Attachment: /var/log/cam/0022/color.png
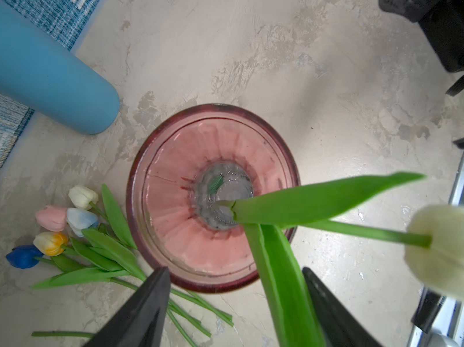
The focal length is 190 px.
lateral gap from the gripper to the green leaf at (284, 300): right 2.1 centimetres
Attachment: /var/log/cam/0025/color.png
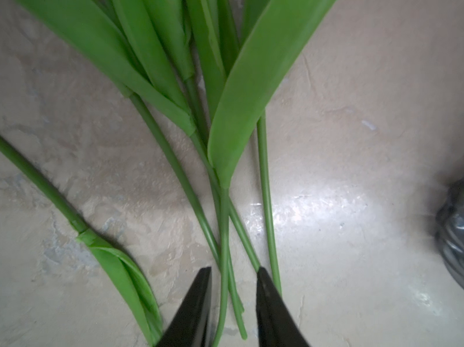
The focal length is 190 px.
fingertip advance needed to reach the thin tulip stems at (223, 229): 3.1 centimetres
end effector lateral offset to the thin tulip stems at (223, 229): left 0.4 centimetres
